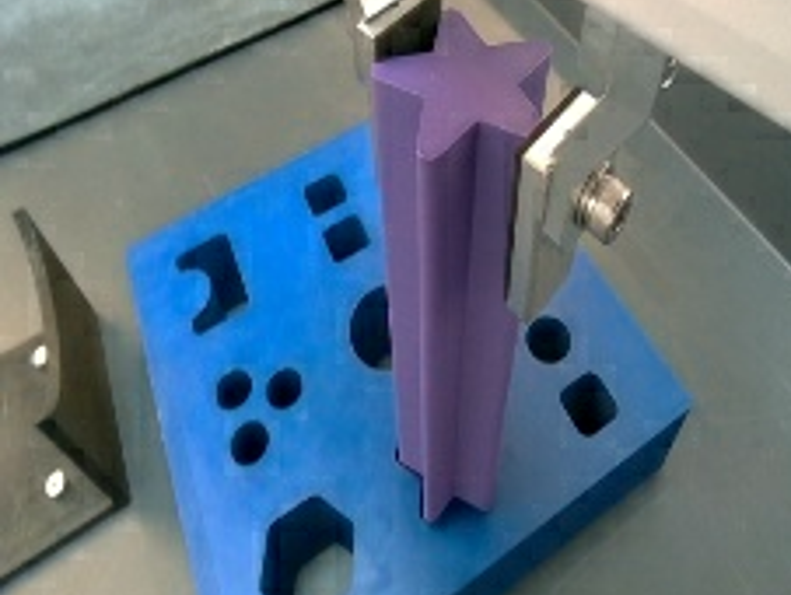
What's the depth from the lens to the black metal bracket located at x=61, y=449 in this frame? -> 260 millimeters
